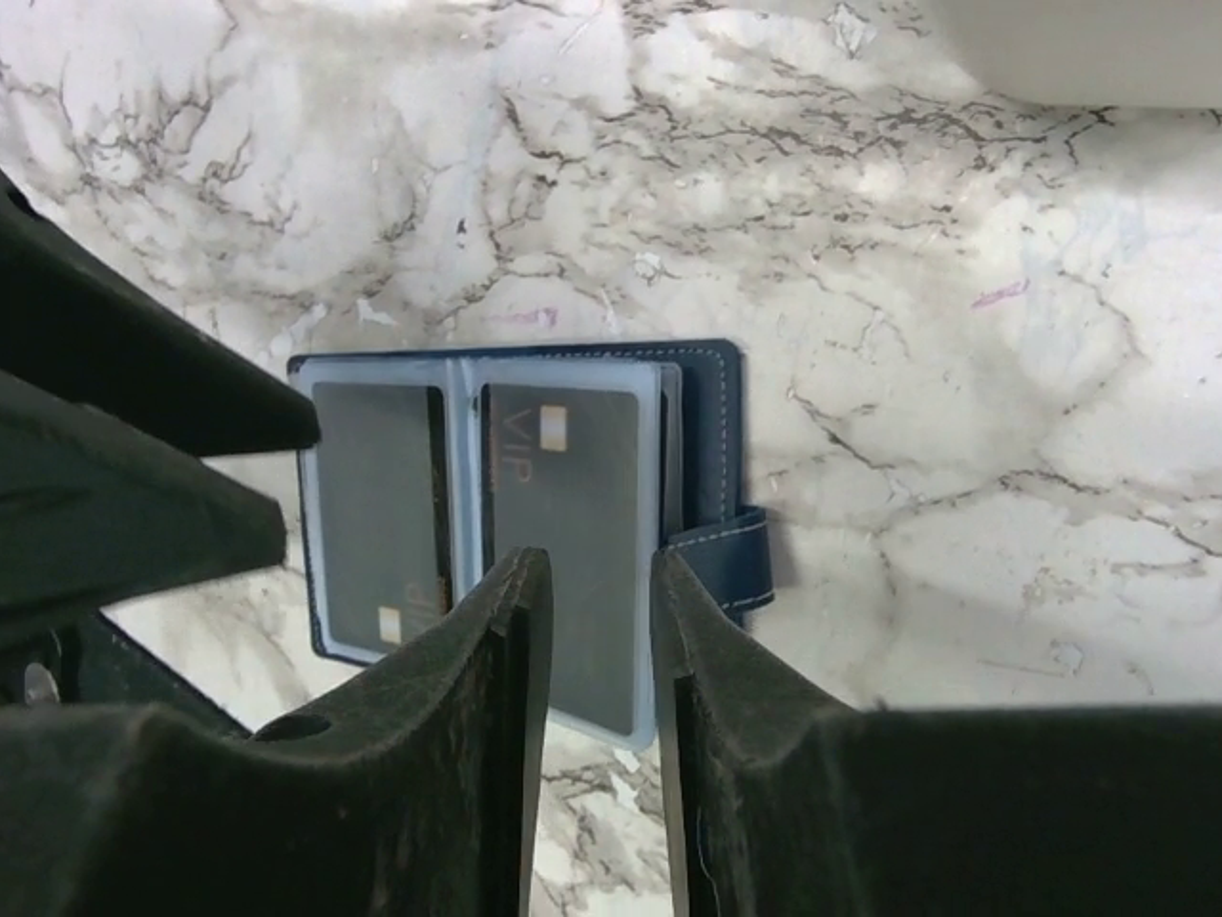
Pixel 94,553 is 11 cm above the table.
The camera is 19 cm above the table.
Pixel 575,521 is 2 cm above the table.
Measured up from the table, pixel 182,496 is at 10 cm.
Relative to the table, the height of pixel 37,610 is 12 cm.
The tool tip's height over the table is 6 cm.
